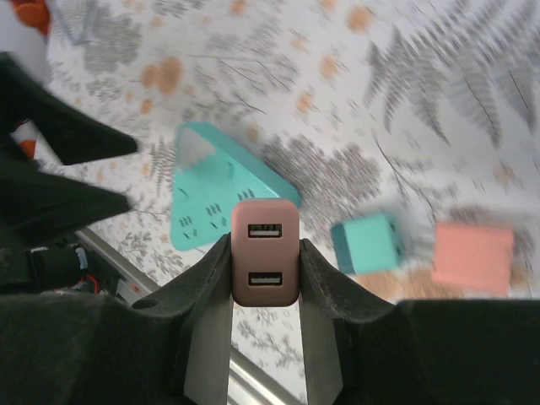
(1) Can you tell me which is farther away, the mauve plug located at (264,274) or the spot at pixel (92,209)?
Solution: spot at pixel (92,209)
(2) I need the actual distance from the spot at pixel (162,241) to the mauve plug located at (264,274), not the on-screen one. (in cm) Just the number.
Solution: 31.7
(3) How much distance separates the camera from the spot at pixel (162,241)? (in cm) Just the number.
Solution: 41.6
